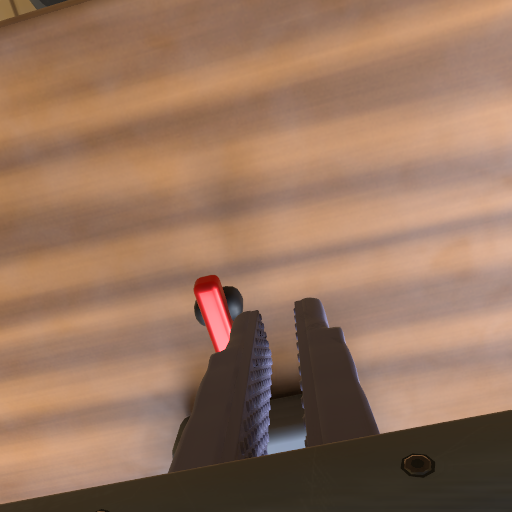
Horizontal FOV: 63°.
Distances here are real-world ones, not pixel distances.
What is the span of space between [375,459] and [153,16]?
25.6 centimetres

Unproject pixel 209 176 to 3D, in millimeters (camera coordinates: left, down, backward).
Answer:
(29, -50, -265)

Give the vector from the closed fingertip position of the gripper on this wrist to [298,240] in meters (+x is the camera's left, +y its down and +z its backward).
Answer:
(-0.016, -0.042, -0.091)

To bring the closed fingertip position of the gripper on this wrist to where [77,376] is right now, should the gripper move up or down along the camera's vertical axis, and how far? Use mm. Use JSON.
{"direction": "down", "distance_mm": 55}

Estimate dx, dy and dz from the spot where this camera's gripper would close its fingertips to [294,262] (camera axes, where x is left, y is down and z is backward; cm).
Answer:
(-1.4, -2.8, -9.5)

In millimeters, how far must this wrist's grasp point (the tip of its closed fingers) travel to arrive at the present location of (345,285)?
110

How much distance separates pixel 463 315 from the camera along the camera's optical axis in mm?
284

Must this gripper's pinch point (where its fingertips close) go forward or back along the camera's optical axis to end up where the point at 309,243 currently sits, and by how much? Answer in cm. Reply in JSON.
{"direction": "forward", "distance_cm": 9.2}

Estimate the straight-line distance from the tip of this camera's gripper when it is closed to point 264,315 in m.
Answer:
0.107

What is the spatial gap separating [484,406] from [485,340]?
0.172 ft

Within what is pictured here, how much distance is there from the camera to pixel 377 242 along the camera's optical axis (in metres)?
0.273

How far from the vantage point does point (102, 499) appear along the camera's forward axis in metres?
0.071

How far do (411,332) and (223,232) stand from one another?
0.145 m

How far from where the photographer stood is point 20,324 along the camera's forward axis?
29.6 centimetres

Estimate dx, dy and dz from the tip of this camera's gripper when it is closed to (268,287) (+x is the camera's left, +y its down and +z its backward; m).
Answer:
(0.003, -0.011, -0.101)

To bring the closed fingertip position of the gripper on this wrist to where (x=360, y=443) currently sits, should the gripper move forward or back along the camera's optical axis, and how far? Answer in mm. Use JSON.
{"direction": "back", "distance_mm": 114}

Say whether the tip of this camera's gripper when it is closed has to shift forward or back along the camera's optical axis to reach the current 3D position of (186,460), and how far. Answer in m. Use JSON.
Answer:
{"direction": "back", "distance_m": 0.090}

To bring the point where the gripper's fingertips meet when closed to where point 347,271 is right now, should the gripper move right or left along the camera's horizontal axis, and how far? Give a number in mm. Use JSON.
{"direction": "right", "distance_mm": 49}

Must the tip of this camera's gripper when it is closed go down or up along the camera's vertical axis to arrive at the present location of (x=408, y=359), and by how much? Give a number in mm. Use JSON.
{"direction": "down", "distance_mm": 40}

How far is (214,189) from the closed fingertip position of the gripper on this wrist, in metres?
0.119
